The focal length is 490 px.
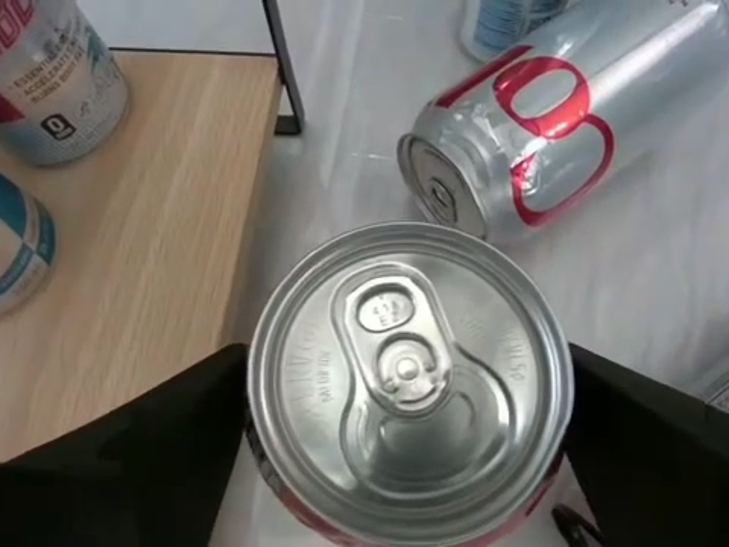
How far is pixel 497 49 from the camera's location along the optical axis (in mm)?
240

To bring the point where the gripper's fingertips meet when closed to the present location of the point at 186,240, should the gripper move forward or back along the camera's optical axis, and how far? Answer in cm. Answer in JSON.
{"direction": "forward", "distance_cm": 6.9}

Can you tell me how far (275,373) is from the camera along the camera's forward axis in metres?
0.086

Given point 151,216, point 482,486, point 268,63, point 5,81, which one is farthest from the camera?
point 268,63

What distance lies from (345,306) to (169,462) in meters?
0.039

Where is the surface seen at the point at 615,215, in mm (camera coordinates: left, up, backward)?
(-113, 26, -225)

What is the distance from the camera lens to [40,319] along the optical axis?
0.559 feet

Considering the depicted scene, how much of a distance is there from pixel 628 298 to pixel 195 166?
187 millimetres

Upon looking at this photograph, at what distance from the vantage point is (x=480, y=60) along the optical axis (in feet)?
0.834

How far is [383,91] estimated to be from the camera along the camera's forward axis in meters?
0.254

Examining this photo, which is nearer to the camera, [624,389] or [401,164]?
[624,389]

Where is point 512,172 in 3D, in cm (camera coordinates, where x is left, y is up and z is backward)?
(-5.0, 3.4, -16.7)

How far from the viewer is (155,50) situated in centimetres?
20.7

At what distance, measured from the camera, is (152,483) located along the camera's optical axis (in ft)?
0.209

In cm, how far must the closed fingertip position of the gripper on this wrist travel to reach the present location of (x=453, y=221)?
10.1

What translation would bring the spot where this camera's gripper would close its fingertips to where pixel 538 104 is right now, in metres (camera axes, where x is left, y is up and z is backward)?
(-0.053, 0.077, -0.058)

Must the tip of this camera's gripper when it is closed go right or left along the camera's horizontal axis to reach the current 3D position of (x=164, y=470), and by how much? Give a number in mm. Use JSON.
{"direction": "left", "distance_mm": 33}

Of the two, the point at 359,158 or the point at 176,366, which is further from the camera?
the point at 359,158

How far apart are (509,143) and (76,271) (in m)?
0.160

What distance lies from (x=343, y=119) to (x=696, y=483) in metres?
0.219

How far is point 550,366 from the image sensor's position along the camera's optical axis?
88 millimetres

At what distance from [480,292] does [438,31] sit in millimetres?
220

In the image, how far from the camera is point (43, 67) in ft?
0.503

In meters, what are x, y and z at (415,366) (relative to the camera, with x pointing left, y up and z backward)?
(-0.009, -0.017, -0.087)

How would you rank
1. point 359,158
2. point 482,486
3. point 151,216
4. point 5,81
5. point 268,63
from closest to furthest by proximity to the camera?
point 482,486, point 5,81, point 151,216, point 268,63, point 359,158

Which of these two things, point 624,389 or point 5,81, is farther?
point 5,81

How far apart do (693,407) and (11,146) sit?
21.2cm
